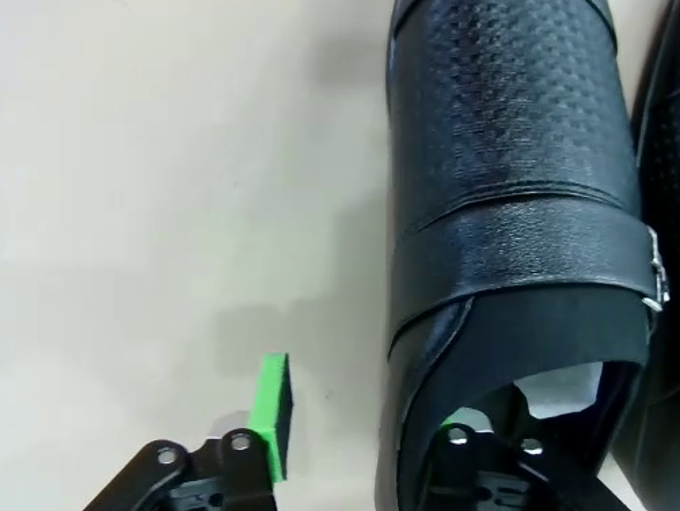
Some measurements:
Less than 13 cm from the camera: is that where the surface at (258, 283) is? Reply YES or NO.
NO
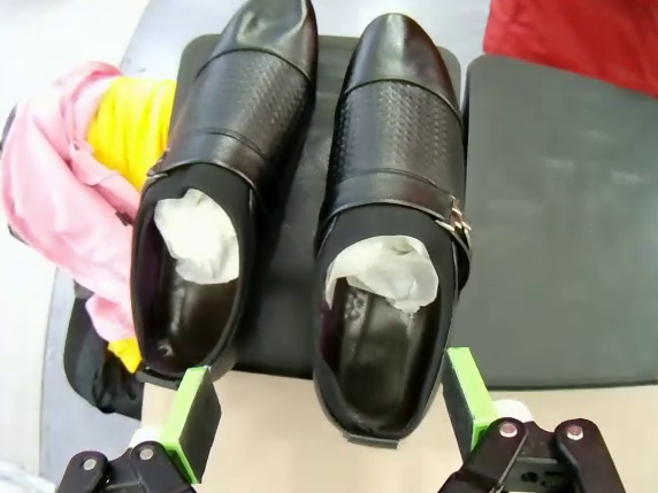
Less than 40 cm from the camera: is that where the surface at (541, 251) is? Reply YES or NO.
YES
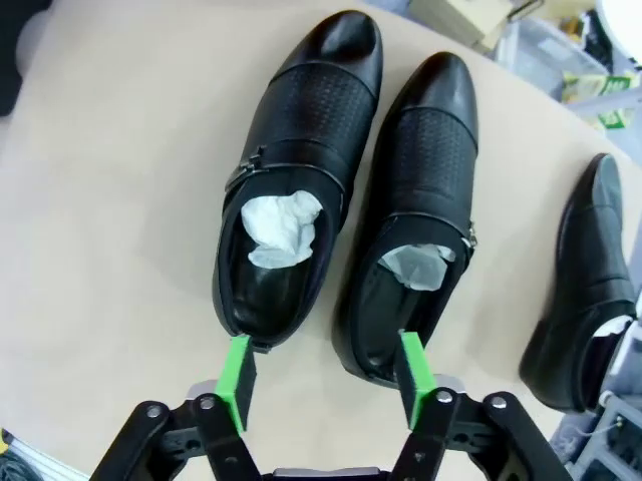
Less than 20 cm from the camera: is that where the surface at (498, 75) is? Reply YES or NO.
NO
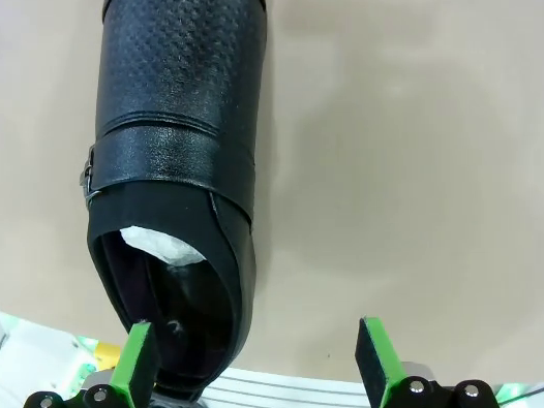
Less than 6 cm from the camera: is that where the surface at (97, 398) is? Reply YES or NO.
NO
